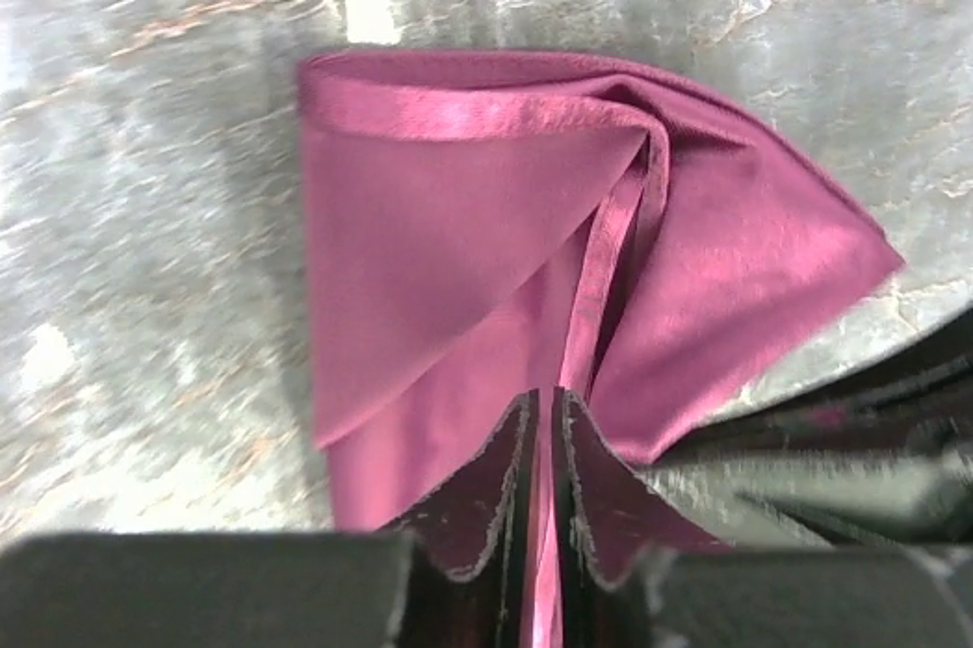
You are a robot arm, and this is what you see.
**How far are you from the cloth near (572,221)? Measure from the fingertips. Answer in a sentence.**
The gap from the gripper tips to the cloth near (572,221) is around 1.7 inches.

